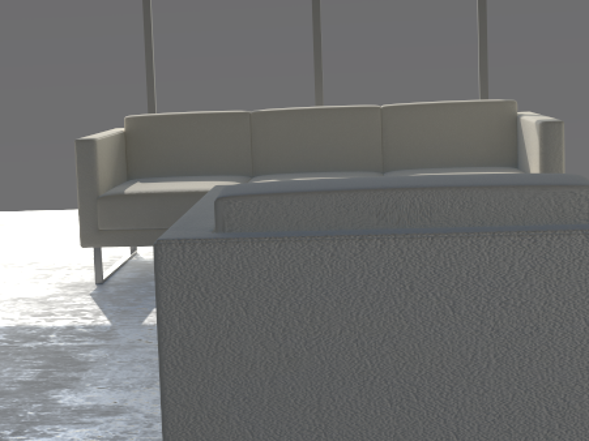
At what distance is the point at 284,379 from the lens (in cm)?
175

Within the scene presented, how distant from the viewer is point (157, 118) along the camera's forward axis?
512 cm

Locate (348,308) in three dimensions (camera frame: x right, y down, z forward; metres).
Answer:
(0.08, 0.13, 1.73)

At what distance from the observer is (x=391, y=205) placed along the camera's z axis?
1774 millimetres

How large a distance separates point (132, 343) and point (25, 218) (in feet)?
11.3

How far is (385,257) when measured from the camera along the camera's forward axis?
1719 mm

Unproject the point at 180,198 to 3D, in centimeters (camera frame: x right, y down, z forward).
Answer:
(-45, -8, 455)

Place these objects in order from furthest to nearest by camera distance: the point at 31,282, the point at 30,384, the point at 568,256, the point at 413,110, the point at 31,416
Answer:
the point at 413,110 → the point at 31,282 → the point at 30,384 → the point at 31,416 → the point at 568,256

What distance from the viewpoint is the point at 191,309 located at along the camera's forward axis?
5.72 feet

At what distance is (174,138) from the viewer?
5.12 meters

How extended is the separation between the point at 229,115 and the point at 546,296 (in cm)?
350

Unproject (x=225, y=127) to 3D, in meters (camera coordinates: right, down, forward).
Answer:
(-0.31, -0.41, 5.11)

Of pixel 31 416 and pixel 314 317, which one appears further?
pixel 31 416

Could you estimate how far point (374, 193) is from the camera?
177cm

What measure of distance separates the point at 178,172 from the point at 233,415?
136 inches

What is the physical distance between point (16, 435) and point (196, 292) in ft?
3.86

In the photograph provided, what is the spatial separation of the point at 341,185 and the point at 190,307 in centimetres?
30

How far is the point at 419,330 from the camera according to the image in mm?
1731

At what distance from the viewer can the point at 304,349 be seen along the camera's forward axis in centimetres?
174

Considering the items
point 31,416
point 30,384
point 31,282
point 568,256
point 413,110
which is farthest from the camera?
point 413,110

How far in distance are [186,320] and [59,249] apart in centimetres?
396

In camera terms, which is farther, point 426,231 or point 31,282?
point 31,282
